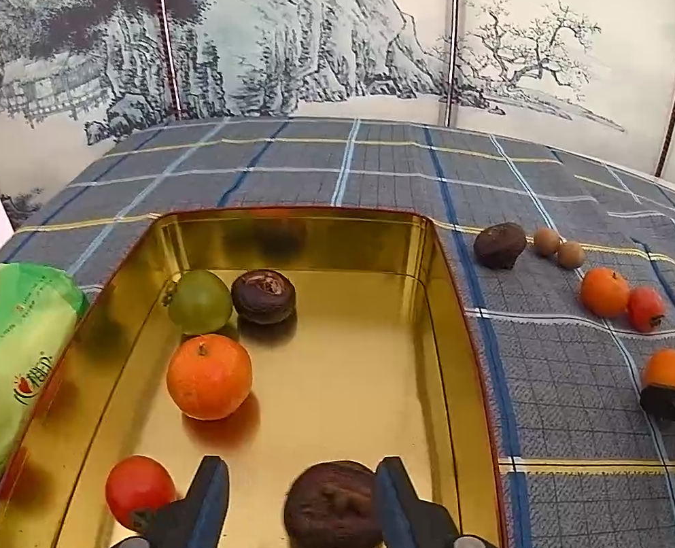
(1) Does point (x=73, y=340) lie beyond 8 cm of the camera?
Solution: yes
(2) Which has the lower depth value, the painted screen near (x=306, y=0) or the red toffee tin near (x=455, y=334)?
Solution: It looks like the red toffee tin is nearer.
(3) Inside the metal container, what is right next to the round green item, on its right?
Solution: A dark brown, mushroom-like object is just to the right of the green item.
(4) depth of the red persimmon near (x=139, y=489)
Solution: 12.7 cm or so.
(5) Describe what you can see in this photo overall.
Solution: A gripper reaches into a shiny gold tin that holds an orange fruit, a red tomato, a round green item and two dark brown mushroom-like things. More small produce lies on the cloth to the right, and part of a green package shows on the left. Behind it all is a backdrop painted with mountains and trees.
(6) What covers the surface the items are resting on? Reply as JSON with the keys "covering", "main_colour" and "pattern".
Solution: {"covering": "cloth", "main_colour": "grey", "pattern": "plaid"}
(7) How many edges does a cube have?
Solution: A cube has twelve edges.
(8) Which one's further back, the green fruit near (x=200, y=301) or point (x=476, y=276)?
Solution: Point (x=476, y=276), it's more distant.
